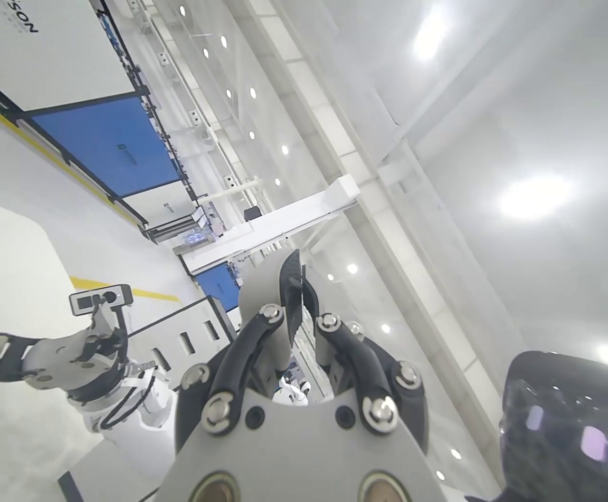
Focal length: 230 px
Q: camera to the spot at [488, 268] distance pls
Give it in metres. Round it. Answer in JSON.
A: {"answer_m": 2.4}
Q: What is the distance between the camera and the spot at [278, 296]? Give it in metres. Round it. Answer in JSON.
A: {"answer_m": 0.1}
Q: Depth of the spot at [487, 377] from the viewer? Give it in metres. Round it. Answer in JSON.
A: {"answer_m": 3.0}
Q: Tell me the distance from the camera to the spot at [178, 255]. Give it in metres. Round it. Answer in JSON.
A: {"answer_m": 3.8}
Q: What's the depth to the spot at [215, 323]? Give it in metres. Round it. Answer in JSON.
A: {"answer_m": 1.2}
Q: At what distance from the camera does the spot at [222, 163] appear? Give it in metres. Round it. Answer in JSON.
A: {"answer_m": 5.1}
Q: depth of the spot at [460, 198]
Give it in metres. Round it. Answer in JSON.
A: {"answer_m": 2.4}
